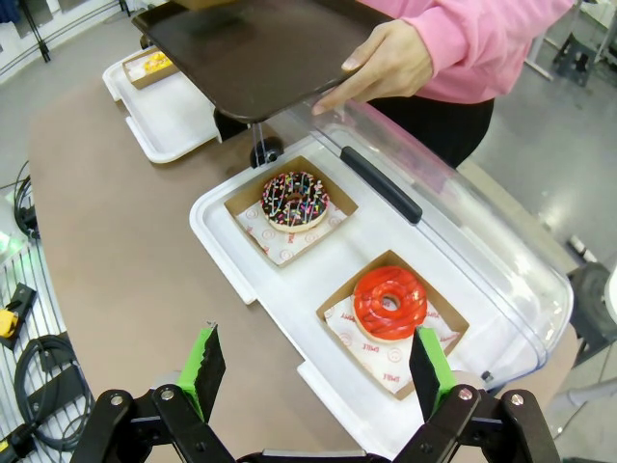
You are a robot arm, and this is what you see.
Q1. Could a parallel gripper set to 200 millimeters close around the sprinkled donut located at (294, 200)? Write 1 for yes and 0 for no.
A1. 1

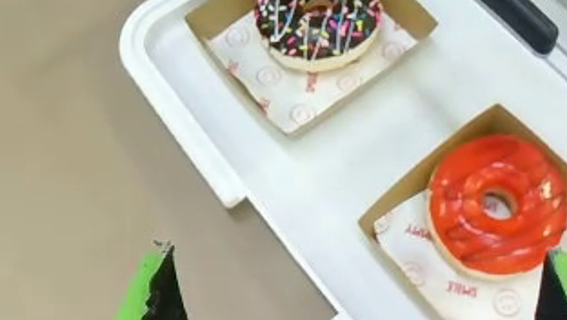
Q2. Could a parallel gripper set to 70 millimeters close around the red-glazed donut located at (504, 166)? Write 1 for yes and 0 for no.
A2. 0

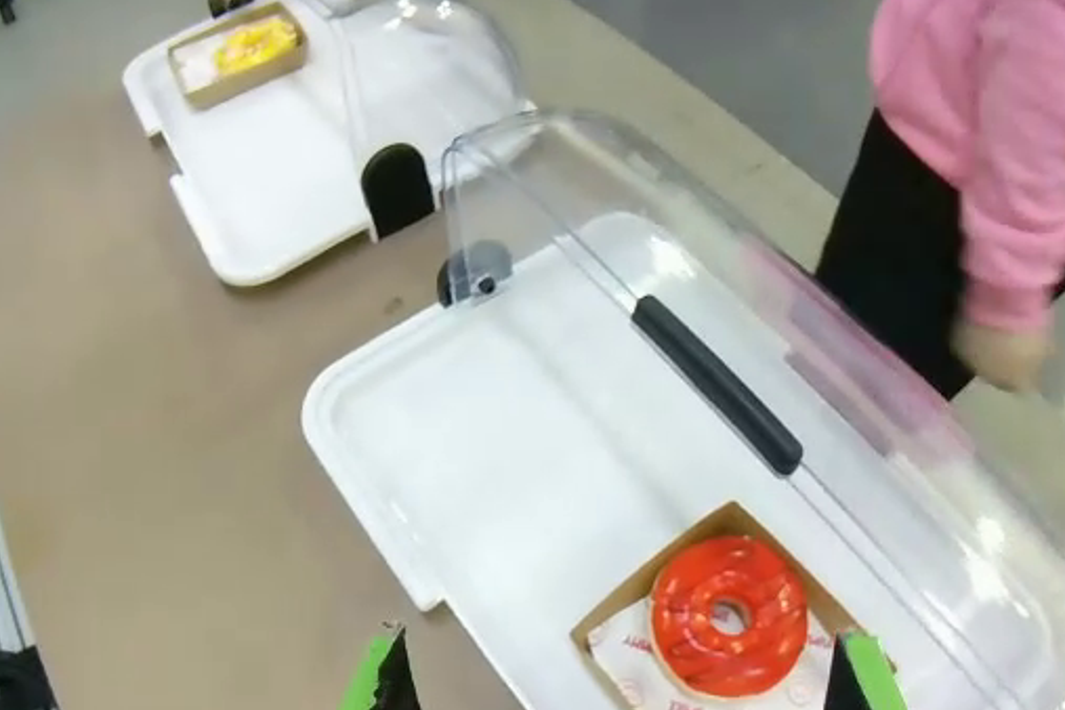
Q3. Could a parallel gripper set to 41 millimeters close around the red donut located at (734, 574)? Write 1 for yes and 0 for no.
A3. 0

